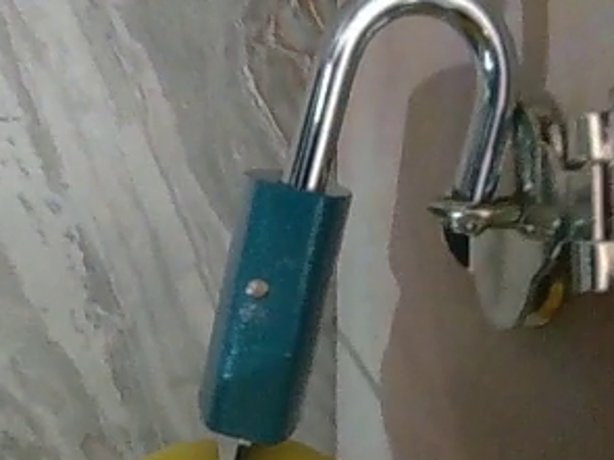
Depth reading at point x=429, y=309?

approx. 0.108 meters

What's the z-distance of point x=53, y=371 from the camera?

approx. 0.120 meters

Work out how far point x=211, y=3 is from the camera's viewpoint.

approx. 0.132 meters

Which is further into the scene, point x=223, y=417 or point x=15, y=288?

point x=15, y=288

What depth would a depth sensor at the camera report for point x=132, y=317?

approx. 0.125 meters

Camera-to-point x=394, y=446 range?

approx. 0.118 meters

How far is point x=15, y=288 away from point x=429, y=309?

approx. 0.060 meters

